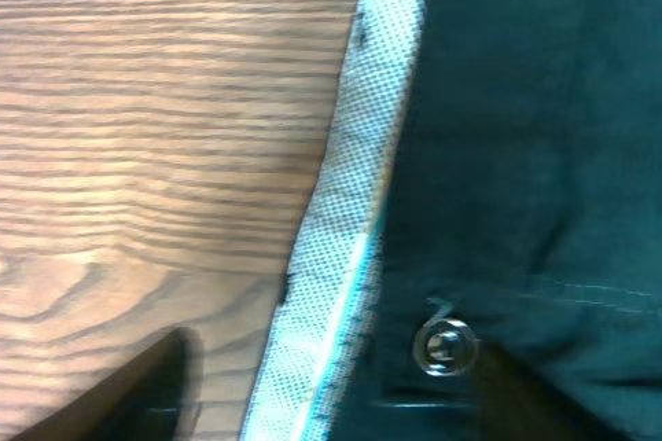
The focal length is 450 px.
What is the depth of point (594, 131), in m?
0.123
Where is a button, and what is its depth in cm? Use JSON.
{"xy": [445, 340], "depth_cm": 13.8}
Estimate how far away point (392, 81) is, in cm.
13.0
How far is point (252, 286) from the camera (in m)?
0.149
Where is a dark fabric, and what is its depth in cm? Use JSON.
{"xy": [578, 216], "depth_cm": 12.8}
